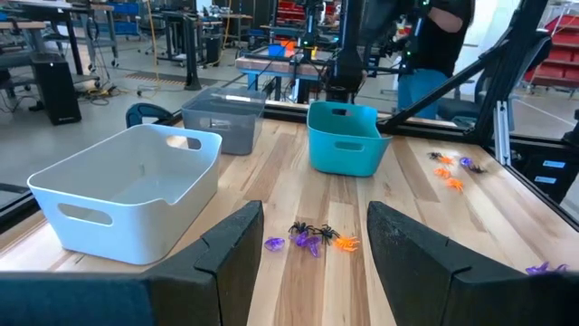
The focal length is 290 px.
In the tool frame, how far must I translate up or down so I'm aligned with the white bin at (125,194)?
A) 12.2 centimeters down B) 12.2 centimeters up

A) 12.2 centimeters down

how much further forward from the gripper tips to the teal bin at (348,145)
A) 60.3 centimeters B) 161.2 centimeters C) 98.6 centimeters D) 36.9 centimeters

D) 36.9 centimeters

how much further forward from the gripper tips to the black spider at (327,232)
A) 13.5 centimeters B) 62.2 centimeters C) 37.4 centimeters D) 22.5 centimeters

D) 22.5 centimeters

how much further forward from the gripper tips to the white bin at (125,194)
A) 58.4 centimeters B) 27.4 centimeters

B) 27.4 centimeters

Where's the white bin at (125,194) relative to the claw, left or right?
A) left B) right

A) left

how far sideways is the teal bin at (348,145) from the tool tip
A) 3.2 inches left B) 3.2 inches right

B) 3.2 inches right

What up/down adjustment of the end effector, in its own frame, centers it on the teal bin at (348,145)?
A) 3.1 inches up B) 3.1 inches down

B) 3.1 inches down

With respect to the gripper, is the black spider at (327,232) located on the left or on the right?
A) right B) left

A) right

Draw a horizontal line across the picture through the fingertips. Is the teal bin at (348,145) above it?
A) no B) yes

B) yes

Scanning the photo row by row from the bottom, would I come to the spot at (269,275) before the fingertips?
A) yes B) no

A) yes

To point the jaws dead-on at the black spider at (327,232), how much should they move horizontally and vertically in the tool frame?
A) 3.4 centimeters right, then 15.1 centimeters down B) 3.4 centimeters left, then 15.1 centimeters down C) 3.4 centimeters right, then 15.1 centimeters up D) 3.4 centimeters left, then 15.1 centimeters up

A) 3.4 centimeters right, then 15.1 centimeters down

